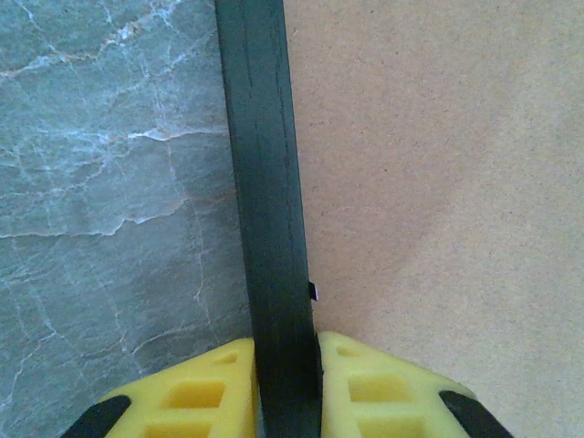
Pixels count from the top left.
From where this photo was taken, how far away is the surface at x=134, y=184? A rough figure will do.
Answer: about 9 centimetres
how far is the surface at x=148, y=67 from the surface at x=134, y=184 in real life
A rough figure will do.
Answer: about 3 centimetres
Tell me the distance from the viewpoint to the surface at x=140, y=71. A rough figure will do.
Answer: about 9 centimetres
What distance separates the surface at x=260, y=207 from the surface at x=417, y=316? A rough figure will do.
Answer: about 6 centimetres
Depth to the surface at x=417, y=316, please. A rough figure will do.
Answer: about 11 centimetres
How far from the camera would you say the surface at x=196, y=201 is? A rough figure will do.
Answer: about 10 centimetres
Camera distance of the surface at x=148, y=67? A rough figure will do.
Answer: about 9 centimetres
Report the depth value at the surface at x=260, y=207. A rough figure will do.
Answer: about 8 centimetres
